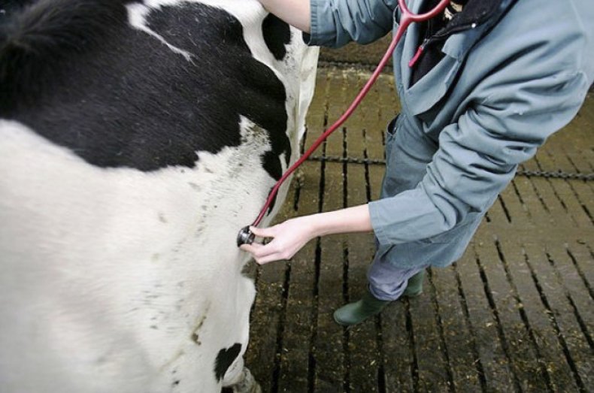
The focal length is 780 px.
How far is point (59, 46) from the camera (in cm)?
154.5
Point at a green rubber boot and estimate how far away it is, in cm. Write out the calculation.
Location: (359, 310)
Opposite edges: (334, 320), (389, 300)
Size in the image = sqrt((389 - 334)^2 + (320 - 300)^2) = 59 px
Physical size ≈ 20.0 cm
Depth = focal length * physical size / size in the image = 780 * 20.0 / 59 = 264.4 cm
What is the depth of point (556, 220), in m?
3.348
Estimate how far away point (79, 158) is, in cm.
148.3
